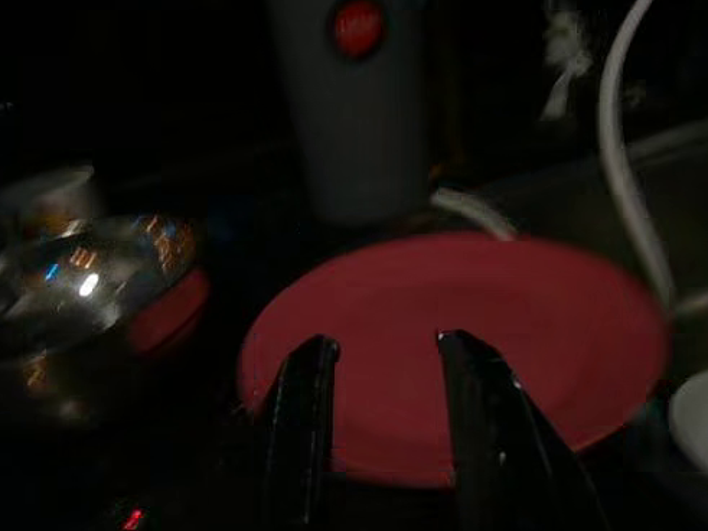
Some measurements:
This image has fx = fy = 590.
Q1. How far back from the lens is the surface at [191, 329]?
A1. ~32.3 cm

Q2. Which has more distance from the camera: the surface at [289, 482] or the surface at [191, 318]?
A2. The surface at [191, 318]

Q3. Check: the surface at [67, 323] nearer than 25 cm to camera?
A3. No

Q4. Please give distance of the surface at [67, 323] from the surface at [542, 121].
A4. ~52.0 cm

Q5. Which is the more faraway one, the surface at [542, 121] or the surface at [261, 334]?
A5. The surface at [542, 121]

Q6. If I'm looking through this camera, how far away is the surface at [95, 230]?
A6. ~38.5 cm

